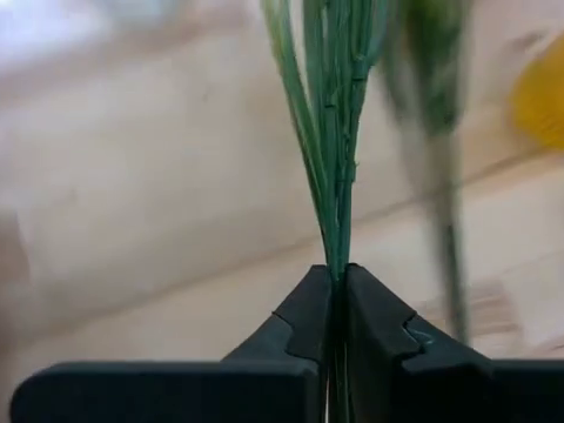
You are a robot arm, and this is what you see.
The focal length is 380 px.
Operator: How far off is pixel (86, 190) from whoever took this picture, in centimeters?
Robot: About 22.9 cm from the camera.
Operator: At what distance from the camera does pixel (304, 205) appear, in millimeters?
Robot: Around 225 mm.
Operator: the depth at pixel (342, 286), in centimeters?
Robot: 9.1 cm, roughly.
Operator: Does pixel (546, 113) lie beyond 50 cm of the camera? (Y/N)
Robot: N
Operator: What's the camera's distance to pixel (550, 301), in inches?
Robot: About 8.3 in.
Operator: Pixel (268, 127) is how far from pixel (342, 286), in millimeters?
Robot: Roughly 161 mm.
